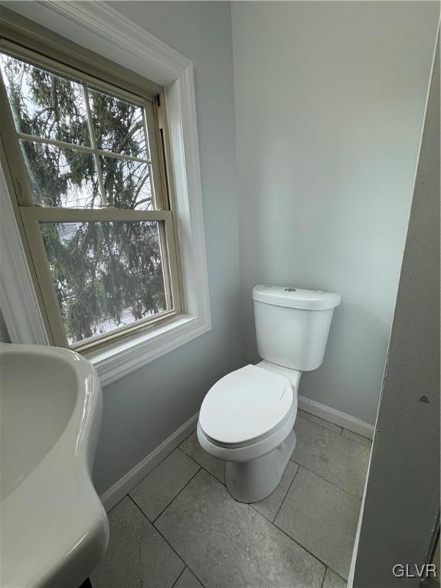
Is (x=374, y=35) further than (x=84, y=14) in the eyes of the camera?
Yes

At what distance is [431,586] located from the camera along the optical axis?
0.54 m

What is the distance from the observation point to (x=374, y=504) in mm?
571

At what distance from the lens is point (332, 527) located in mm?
920

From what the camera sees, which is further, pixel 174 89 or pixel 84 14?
pixel 174 89

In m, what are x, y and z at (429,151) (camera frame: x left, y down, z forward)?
(-0.32, -0.22, 0.36)

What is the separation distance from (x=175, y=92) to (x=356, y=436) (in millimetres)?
1937

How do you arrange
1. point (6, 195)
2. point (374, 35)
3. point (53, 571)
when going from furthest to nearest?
point (374, 35)
point (6, 195)
point (53, 571)

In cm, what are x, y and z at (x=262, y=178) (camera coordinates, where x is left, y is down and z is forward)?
(-23, -63, 128)

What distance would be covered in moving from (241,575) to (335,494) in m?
0.50

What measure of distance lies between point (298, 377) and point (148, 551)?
35.6 inches

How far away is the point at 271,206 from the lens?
4.21ft

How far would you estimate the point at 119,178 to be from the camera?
1.00 meters

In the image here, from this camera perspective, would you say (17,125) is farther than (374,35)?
No

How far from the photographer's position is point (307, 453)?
1.22 m

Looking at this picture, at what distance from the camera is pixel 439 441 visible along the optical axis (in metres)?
0.45

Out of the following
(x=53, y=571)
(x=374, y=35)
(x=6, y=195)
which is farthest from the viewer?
(x=374, y=35)

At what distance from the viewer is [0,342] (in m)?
0.61

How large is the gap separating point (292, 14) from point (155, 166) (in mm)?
885

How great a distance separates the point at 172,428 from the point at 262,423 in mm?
617

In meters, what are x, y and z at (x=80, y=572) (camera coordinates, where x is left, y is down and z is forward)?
(0.16, 0.31, 0.26)

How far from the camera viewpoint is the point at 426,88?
0.86 meters

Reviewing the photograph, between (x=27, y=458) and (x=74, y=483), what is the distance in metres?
0.29
